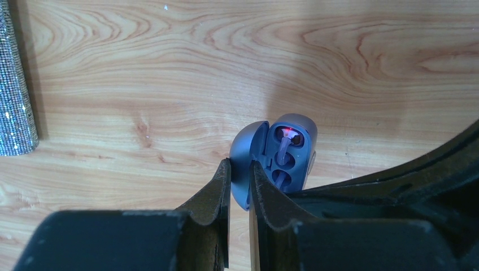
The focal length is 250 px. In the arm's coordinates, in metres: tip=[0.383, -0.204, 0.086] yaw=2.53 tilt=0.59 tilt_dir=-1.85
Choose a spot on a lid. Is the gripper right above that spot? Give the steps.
Lid: at (249, 149)
Spot straight below the gripper: (259, 131)
Error right in the picture ≈ 0.007 m (measured in the arm's xy plane; from this camera angle, the point appears left of the landing spot)
Error up in the picture ≈ 0.017 m (measured in the arm's xy plane; from this camera angle, the point appears below the landing spot)
Picture right, in the arm's axes = (cos(yaw), sin(yaw)) = (cos(2.53), sin(2.53)) = (-0.819, 0.574)
Picture up, in the arm's axes = (-sin(yaw), cos(yaw)) = (-0.574, -0.819)
Move = error right × picture right + error up × picture up = 0.007 × (-0.819, 0.574) + 0.017 × (-0.574, -0.819) = (-0.015, -0.010) m
Goal = tip + move = (0.383, -0.204) + (-0.015, -0.010) = (0.368, -0.214) m
Distance to move = √((-0.015)² + (-0.010)²) = 0.018 m
Lined up (within 0.02 m)? 0.018 < 0.02, so yes
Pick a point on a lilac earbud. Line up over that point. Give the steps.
Lilac earbud: at (283, 154)
Spot straight below the gripper: (259, 131)
Error right in the picture ≈ 0.024 m
Error up in the picture ≈ 0.011 m (measured in the arm's xy plane; from this camera angle, the point appears below the landing spot)
Picture right, in the arm's axes = (cos(yaw), sin(yaw)) = (cos(2.53), sin(2.53)) = (-0.819, 0.574)
Picture up, in the arm's axes = (-sin(yaw), cos(yaw)) = (-0.574, -0.819)
Move = error right × picture right + error up × picture up = 0.024 × (-0.819, 0.574) + 0.011 × (-0.574, -0.819) = (-0.026, 0.005) m
Goal = tip + move = (0.383, -0.204) + (-0.026, 0.005) = (0.357, -0.199) m
Distance to move = √((-0.026)² + 0.005²) = 0.026 m
Lined up to begin with (within 0.02 m)? 0.026 ≥ 0.02, so no
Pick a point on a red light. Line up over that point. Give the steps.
Red light: at (290, 129)
Spot straight below the gripper: (259, 131)
Error right in the picture ≈ 0.027 m
Error up in the picture ≈ 0.025 m
Picture right, in the arm's axes = (cos(yaw), sin(yaw)) = (cos(2.53), sin(2.53)) = (-0.819, 0.574)
Picture up, in the arm's axes = (-sin(yaw), cos(yaw)) = (-0.574, -0.819)
Move = error right × picture right + error up × picture up = 0.027 × (-0.819, 0.574) + 0.025 × (-0.574, -0.819) = (-0.036, -0.005) m
Goal = tip + move = (0.383, -0.204) + (-0.036, -0.005) = (0.347, -0.209) m
Distance to move = √((-0.036)² + (-0.005)²) = 0.036 m
Lined up to begin with (within 0.02 m)? 0.036 ≥ 0.02, so no
